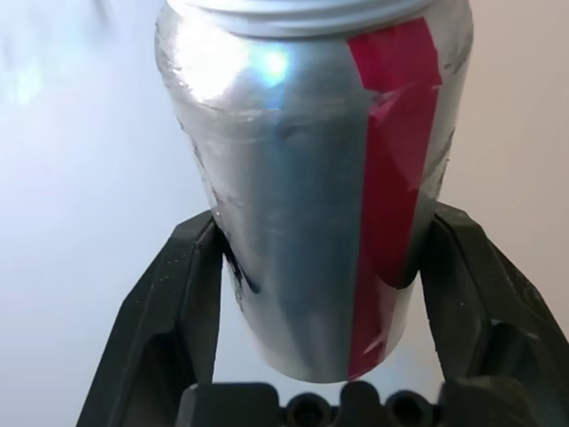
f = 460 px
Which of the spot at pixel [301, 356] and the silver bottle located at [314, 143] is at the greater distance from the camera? It's the spot at pixel [301, 356].
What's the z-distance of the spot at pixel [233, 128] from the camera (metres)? That's 0.069 metres.
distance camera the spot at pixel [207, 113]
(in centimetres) About 7.0 centimetres.
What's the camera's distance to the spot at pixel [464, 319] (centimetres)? Approximately 8.8 centimetres.
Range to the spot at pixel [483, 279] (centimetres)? I'd estimate 8.6 centimetres.
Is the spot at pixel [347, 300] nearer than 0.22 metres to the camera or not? Yes
